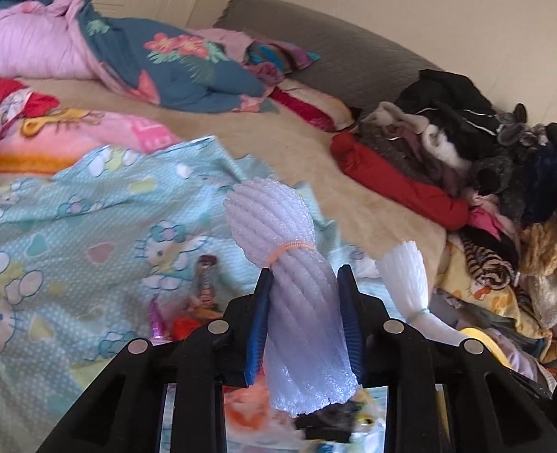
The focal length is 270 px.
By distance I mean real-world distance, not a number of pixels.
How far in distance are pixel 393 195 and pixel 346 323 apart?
77.1cm

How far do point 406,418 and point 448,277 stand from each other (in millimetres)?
923

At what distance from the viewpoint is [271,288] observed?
110mm

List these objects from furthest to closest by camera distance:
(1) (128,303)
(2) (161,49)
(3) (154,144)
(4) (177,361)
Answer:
(2) (161,49)
(3) (154,144)
(1) (128,303)
(4) (177,361)

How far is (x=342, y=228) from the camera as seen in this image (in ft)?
1.756

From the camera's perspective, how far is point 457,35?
1055mm

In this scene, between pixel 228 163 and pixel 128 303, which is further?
pixel 228 163

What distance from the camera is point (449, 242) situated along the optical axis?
84.0 centimetres

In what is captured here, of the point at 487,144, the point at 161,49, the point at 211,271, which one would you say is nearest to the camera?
the point at 211,271

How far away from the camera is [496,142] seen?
0.738 metres

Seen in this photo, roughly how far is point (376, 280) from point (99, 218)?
407 mm

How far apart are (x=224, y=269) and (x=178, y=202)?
11.8 centimetres

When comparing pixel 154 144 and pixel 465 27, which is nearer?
pixel 154 144

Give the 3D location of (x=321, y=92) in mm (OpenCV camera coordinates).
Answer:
(242, -786, 1421)

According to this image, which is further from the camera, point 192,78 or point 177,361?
point 192,78

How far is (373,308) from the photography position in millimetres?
86

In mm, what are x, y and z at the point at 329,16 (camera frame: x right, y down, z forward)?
(305, -1396, 1366)

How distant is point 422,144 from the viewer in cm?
84.0

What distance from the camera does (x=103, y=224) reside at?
0.921ft

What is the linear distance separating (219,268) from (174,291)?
6.2 centimetres

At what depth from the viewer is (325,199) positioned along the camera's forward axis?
2.001 feet

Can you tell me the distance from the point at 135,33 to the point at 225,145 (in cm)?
55.9

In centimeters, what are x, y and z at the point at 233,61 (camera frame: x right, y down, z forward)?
(-16.7, -56.3, 79.0)
